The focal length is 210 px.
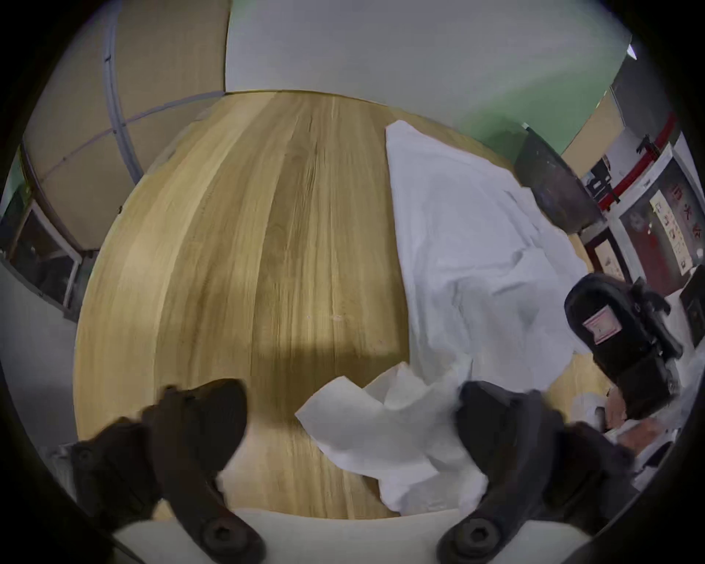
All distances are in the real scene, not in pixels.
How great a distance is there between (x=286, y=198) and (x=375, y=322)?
0.153 meters

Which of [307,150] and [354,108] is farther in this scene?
[354,108]

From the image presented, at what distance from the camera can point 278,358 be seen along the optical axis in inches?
5.49

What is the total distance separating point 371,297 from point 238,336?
11.3 cm

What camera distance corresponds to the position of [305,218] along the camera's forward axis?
196mm

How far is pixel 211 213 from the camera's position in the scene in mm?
174

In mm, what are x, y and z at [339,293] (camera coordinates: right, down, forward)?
(-11, 8, 172)

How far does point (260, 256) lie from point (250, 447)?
153mm

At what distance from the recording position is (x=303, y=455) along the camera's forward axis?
0.112m

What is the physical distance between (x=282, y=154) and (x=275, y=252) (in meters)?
0.160

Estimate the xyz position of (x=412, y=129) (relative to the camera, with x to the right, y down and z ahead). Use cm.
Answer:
(12.4, -31.7, 34.6)

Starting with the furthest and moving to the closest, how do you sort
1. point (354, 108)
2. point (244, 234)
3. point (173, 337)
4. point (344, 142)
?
point (354, 108)
point (344, 142)
point (244, 234)
point (173, 337)

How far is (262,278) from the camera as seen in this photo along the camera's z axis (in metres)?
0.161

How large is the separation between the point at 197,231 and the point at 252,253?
6.8cm

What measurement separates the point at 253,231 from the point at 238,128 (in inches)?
9.53

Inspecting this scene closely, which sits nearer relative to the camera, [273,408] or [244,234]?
[273,408]

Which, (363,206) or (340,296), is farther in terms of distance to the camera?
(363,206)

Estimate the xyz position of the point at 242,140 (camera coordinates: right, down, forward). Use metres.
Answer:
(-0.165, -0.213, 0.236)

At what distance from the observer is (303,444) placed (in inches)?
4.57

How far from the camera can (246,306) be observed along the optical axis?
0.488 feet

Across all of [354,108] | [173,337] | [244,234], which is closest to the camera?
[173,337]

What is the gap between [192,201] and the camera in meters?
0.175

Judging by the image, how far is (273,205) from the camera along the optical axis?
19.5 cm
